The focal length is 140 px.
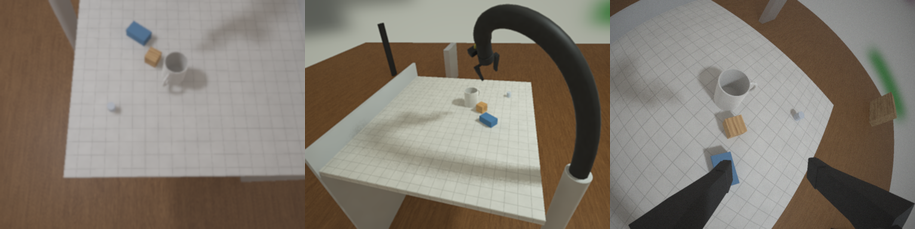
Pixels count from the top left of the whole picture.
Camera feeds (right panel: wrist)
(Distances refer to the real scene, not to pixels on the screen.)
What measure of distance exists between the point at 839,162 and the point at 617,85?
2.250 metres

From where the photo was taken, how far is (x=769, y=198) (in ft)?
1.184

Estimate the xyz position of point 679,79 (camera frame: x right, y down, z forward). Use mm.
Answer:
(-253, -107, 360)

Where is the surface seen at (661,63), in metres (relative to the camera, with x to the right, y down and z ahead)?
(-0.328, -0.168, 0.346)

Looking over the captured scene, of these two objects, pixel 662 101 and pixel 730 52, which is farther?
pixel 730 52

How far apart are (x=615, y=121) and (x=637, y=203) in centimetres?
23.4

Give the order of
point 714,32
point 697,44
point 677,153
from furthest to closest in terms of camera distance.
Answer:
1. point 714,32
2. point 697,44
3. point 677,153

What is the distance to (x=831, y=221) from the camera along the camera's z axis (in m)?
1.333

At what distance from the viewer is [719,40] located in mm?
468

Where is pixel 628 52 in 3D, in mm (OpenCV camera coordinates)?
(-478, -223, 294)

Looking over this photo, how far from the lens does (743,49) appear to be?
1.642 ft

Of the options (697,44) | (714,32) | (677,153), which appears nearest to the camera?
(677,153)

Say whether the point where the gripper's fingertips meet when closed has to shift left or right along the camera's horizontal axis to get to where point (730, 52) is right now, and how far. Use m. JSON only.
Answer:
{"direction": "left", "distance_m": 0.123}

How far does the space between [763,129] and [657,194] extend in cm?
36.1

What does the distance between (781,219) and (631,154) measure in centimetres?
140.4

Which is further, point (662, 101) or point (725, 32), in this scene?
point (725, 32)

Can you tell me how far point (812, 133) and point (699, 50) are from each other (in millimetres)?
519

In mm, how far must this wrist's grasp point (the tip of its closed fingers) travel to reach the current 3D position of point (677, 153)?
296

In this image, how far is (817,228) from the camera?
1.224 m

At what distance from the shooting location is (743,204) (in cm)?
32.7

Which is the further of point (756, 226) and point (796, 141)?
point (796, 141)

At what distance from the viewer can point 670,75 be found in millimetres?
351

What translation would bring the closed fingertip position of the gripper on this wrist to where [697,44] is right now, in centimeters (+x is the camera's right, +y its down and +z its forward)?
(-24.0, -30.4, 30.8)

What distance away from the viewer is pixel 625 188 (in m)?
0.198

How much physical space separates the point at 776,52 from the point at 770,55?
0.149 feet

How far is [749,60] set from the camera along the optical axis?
49.4 centimetres

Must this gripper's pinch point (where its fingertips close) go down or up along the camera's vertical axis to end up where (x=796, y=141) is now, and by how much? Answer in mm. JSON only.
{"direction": "down", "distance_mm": 43}
